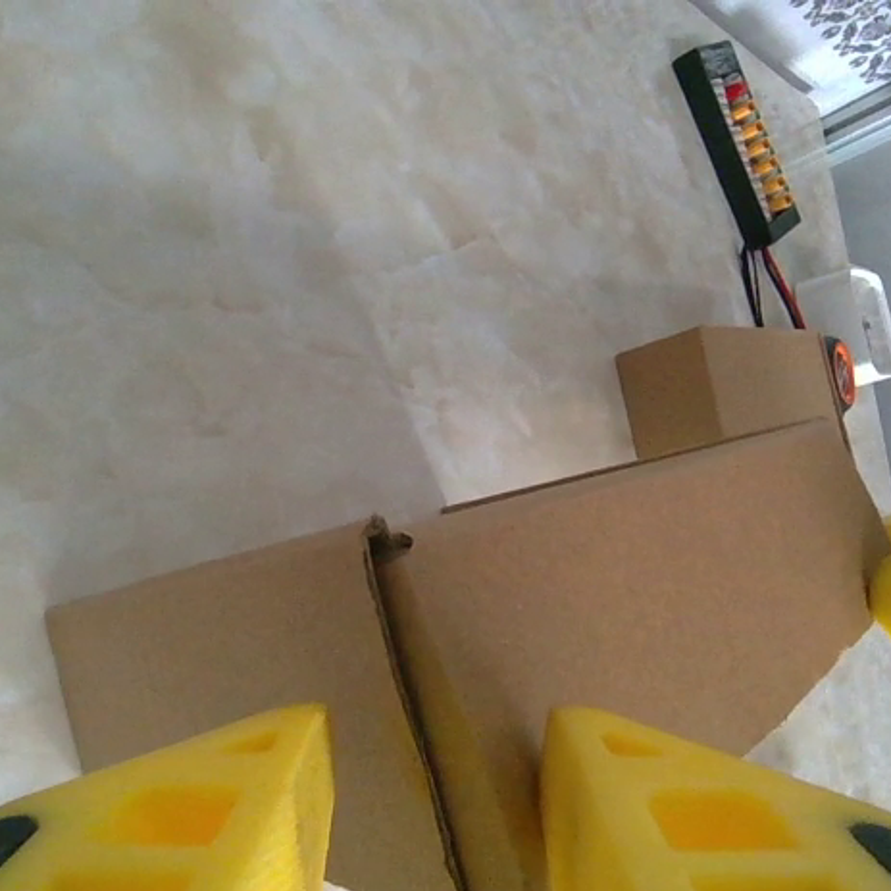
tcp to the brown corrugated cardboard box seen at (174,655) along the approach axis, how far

About 0.052 m.

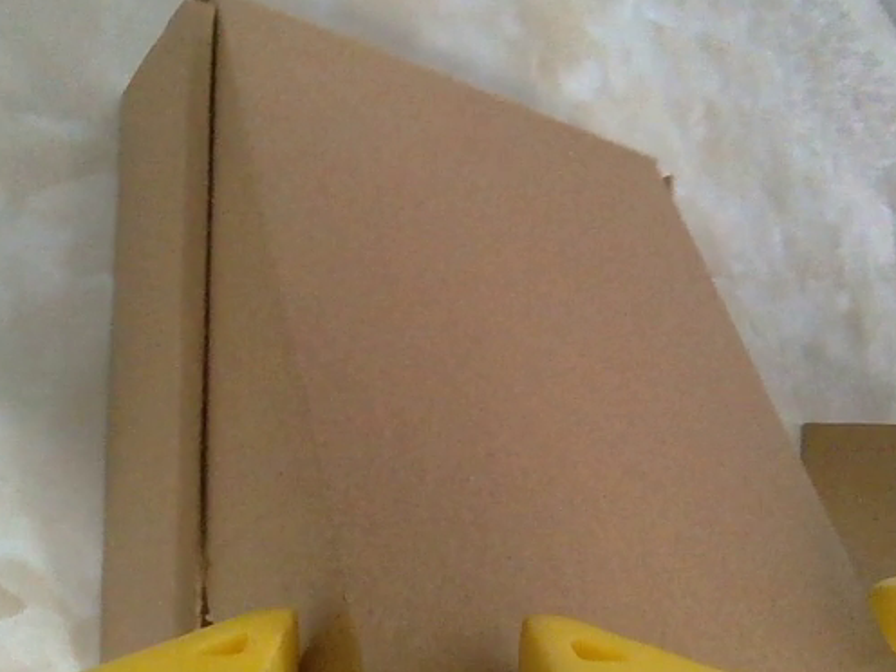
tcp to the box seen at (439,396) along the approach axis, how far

About 0.039 m.

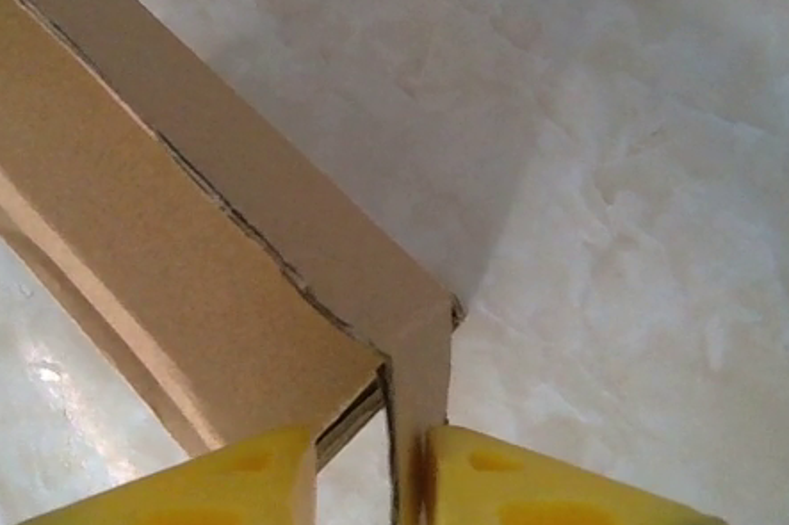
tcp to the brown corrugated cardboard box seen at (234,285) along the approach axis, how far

About 0.030 m.

